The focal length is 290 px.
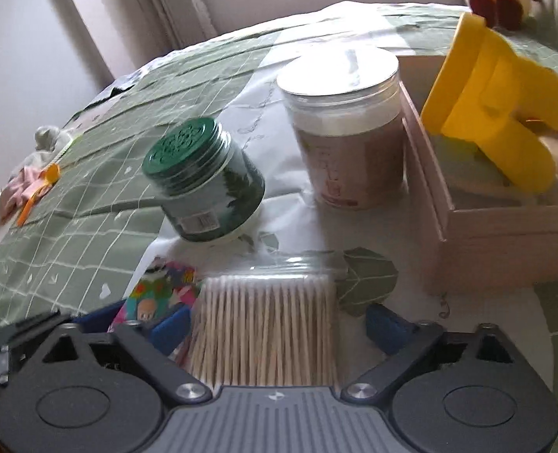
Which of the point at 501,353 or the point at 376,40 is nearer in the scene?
the point at 501,353

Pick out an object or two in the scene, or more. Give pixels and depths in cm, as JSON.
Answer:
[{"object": "yellow toy", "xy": [498, 119], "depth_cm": 11.8}, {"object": "pink box", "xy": [506, 231], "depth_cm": 10.0}, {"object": "cotton swab bag", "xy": [265, 325], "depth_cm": 15.3}]

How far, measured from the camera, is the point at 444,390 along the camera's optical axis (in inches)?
1.94

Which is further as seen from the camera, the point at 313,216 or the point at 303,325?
the point at 313,216

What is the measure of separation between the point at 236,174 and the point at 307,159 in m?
0.052

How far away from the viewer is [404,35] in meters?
0.477

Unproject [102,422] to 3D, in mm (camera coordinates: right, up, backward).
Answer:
(-34, -38, -39)

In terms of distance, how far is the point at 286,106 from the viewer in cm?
16.9

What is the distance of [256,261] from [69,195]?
1.194 feet

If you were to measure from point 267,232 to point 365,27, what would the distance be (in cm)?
65.0

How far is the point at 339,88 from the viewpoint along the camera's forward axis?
0.138 m

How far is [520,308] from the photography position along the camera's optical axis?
118 mm

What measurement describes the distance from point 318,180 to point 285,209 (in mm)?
43

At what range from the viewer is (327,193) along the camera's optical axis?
0.201 metres

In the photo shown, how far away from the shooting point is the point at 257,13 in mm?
1688

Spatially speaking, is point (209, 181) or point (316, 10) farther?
point (316, 10)

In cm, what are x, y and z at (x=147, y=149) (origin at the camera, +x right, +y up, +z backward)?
(-19.7, 11.7, -39.4)

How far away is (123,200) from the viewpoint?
31.5 cm
